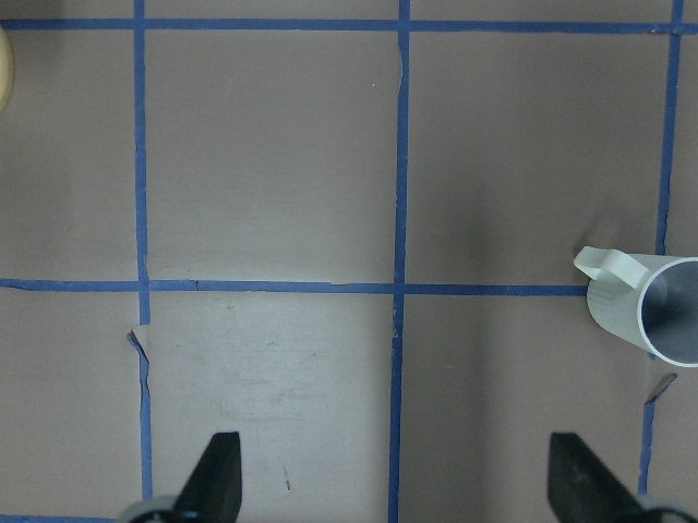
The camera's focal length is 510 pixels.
- Given the gripper's current pointing direction, how far ahead of the fingertips is the cup @ (640, 294)?
A: 40.5 cm B: 21.9 cm C: 75.0 cm D: 11.8 cm
- B: 21.9 cm
- For the cup @ (640, 294), give the up-or-down offset from the gripper's boresight in the wrist image. In centimetres, please.
- 1.0 cm up
- Should the end effector go left or right so it's aligned with the cup @ (640, 294)?
A: right B: left
- A: right
